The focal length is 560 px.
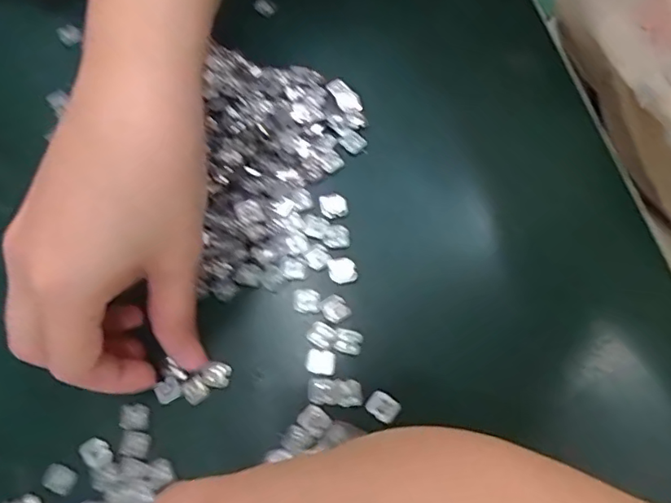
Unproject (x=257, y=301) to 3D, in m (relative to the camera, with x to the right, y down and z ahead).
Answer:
(-0.036, 0.023, 0.259)

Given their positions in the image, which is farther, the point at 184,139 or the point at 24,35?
the point at 24,35

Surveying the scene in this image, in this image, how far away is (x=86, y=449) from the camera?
239 mm

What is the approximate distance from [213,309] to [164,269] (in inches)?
2.04

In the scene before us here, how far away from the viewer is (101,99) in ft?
0.623

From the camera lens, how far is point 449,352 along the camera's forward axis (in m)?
0.358

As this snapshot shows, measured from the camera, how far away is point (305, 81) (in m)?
0.292

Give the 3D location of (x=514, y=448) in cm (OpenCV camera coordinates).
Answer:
(4.3, 4.8, 13.6)

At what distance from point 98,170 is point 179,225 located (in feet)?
0.107

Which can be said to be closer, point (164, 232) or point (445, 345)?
point (164, 232)

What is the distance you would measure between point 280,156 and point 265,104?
0.030 m

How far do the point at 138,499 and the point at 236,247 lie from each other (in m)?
0.115

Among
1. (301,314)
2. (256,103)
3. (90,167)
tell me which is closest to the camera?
(90,167)

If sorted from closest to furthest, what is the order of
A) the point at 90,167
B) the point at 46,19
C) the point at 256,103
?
the point at 90,167 → the point at 256,103 → the point at 46,19

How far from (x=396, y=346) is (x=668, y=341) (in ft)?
0.516

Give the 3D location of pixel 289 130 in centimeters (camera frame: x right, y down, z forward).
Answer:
(-2.3, -6.1, 28.2)

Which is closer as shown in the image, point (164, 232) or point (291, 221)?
point (164, 232)

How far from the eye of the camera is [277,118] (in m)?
0.284

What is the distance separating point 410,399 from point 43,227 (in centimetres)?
24.3

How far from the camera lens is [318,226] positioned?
26.8 centimetres

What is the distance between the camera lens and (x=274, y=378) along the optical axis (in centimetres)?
25.1

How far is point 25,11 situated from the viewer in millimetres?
322

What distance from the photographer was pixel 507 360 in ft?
1.153
